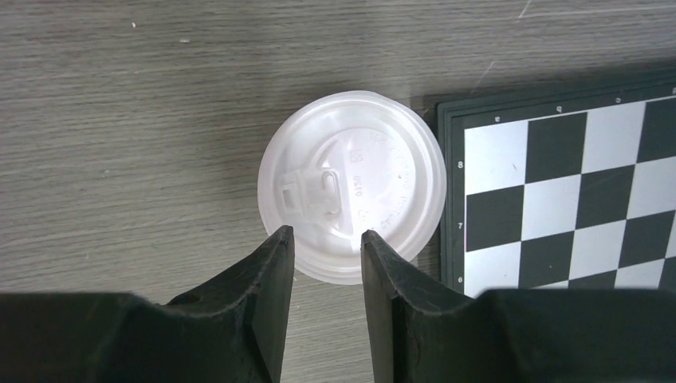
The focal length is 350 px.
Operator: Along the viewing direction, how far away is the spot at pixel (498,266) in m? Roughly is fine. Leave out the unit.
Robot: 0.21
Operator: So how far away from us is the spot at pixel (86,205) in this picture in m? Roughly is fine. Leave out the unit.
Robot: 0.17
Operator: Estimate how far from the lens the spot at pixel (267,35) is. (in m) Roughly is fine. Leave out the unit.
Robot: 0.16
Operator: What's the as-the-crow-flies distance from the spot at pixel (633,94) to the spot at pixel (436,45) in m? Roughly is fine. Leave out the unit.
Robot: 0.11
Operator: Work out how far the spot at pixel (559,312) is from the spot at pixel (86,205). (in m) Roughly is fine. Leave out the unit.
Robot: 0.20
Operator: Which is further into the scene, the spot at pixel (559,312) or the spot at pixel (200,100)?
Robot: spot at pixel (200,100)
Operator: Report the depth value at the spot at pixel (633,94). (in m) Roughly is fine. Leave out the unit.
Robot: 0.19
Operator: Estimate the distance that separates the spot at pixel (498,266) and the spot at pixel (267,35). (in m) Roughly is fine. Leave out the unit.
Robot: 0.18
